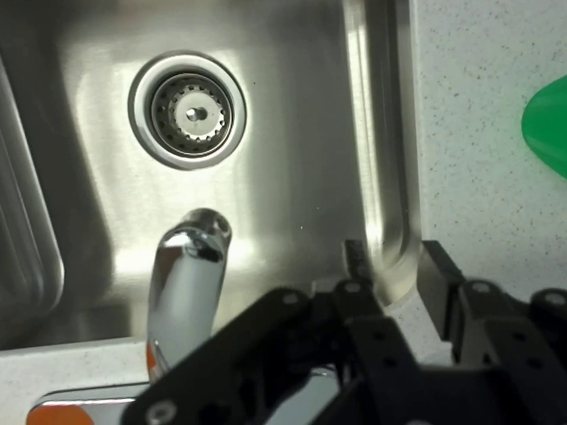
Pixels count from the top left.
Query: What's the camera depth reading for point <31, 78>?
A. 744 mm
B. 155 mm
C. 262 mm
D. 441 mm
Result: D
Query: Compute the depth of point <354, 397> in camera coordinates.
A. 86 mm
B. 151 mm
C. 49 mm
Result: A
Query: Where along the depth axis is point <361, 365>, counting from the camera?
A. 25 mm
B. 87 mm
C. 47 mm
Result: B
Query: Which one is more distant from the lens: point <391, 379> or point <366, 298>?
A. point <366, 298>
B. point <391, 379>
Result: A
Query: I'd like the distance from the camera to point <137, 42>.
A. 437 mm
B. 817 mm
Result: A
